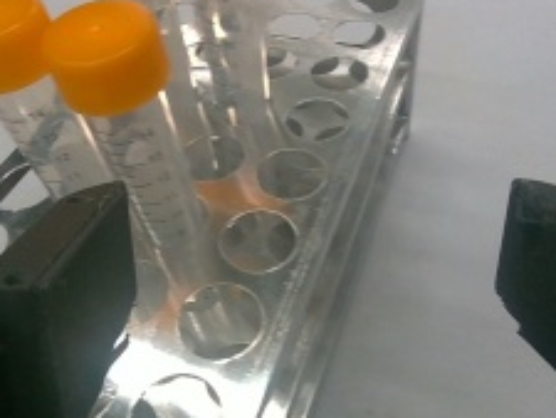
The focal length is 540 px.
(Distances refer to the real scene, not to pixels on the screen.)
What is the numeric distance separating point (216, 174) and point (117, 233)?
61 millimetres

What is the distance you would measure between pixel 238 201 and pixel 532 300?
76 mm

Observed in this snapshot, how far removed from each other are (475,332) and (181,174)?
4.96 inches

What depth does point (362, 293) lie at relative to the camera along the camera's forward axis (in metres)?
0.207

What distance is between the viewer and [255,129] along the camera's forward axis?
15.8 cm

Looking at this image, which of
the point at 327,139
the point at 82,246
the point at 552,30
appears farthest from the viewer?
the point at 552,30

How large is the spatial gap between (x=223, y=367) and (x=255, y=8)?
3.56 inches

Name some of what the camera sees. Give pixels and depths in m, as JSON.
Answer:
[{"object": "rack", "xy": [275, 258], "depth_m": 0.129}, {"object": "capped tubes", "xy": [107, 97], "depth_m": 0.101}]

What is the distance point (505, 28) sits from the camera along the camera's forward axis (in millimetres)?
311

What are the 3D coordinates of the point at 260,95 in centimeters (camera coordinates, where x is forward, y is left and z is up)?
(15.9, 0.5, 3.3)

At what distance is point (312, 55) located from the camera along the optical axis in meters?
0.180

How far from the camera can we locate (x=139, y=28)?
3.92 inches

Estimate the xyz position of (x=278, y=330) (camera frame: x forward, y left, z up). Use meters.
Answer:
(0.117, 0.000, -0.026)

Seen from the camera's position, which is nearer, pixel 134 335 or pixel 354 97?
pixel 134 335

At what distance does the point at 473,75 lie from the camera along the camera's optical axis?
0.285 m

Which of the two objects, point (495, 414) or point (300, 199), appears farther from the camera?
point (495, 414)

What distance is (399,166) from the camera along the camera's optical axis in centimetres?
24.7

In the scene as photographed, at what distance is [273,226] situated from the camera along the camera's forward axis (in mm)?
135
